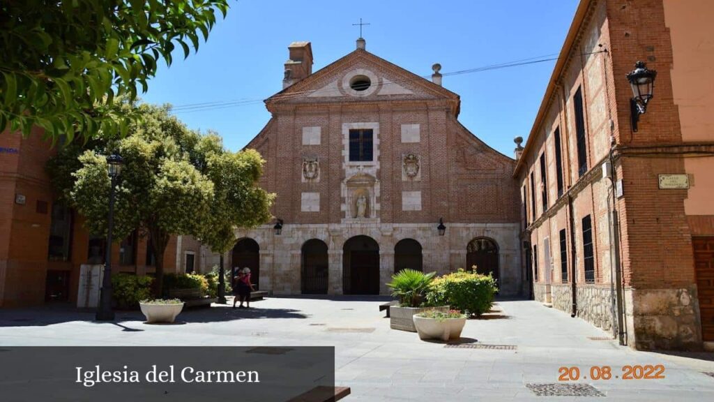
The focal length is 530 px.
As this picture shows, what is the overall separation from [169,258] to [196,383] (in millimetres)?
22664

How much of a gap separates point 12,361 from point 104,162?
34.2 feet

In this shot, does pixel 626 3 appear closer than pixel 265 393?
No

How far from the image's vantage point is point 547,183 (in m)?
21.5

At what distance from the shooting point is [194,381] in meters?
6.86

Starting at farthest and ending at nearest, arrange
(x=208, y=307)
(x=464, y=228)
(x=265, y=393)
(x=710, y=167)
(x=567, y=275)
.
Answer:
1. (x=464, y=228)
2. (x=208, y=307)
3. (x=567, y=275)
4. (x=710, y=167)
5. (x=265, y=393)

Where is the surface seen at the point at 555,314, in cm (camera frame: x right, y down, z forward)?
(661, 378, 1773)

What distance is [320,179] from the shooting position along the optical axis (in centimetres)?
3153

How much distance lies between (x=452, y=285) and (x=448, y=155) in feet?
54.4

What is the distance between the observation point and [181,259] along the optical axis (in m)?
30.9

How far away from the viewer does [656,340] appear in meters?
10.1

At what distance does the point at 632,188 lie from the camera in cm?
1055

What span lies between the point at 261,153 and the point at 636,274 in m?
25.3

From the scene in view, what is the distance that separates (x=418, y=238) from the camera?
30.4 metres

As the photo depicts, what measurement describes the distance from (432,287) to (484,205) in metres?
17.1

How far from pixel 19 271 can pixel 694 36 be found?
21.0 m

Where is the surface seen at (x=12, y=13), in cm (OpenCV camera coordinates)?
(-223, -121, 344)

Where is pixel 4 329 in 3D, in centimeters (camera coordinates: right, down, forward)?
(-810, 294, 1223)

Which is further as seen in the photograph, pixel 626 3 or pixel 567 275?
pixel 567 275

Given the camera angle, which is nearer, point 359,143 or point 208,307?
point 208,307

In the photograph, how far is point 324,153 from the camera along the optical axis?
31875mm

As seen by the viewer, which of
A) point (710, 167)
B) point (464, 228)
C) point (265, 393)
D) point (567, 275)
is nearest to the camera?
point (265, 393)

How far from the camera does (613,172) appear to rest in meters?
11.1
